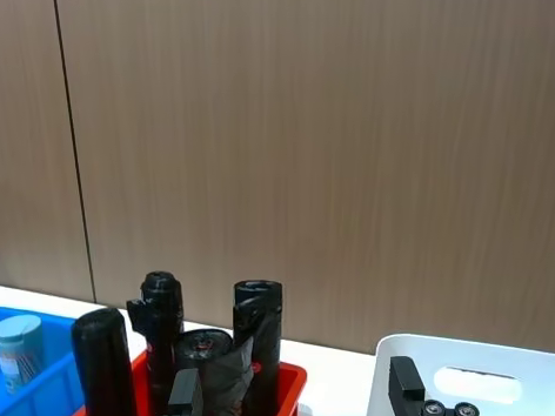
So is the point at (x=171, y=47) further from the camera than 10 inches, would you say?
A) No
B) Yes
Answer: B)
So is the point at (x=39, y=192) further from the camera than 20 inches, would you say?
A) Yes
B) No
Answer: A)
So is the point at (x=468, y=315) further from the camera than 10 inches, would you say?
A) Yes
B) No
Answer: A)
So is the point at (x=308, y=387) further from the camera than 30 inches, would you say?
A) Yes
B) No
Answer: B)
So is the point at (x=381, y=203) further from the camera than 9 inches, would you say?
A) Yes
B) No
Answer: A)
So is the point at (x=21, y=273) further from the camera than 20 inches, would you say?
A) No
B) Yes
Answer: B)
